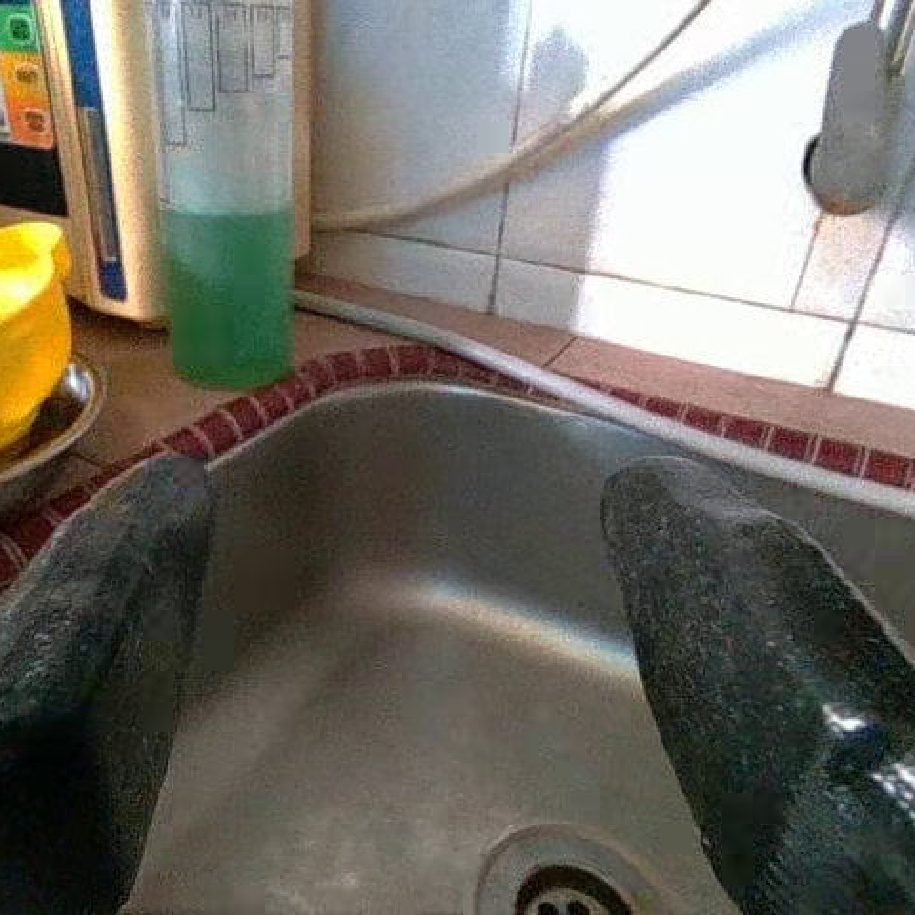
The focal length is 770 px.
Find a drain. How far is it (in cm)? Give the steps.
Location: (557, 868)
Opposite edges: (481, 869), (643, 869)
Span in the image = 643 - 481 = 162 px
True span ≈ 7.2 cm
Distance = focal length × true span / span in the image = 770 × 7.2 / 162 = 34.2 cm
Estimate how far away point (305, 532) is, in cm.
41.6
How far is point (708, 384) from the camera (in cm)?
40.3
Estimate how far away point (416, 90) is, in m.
0.45
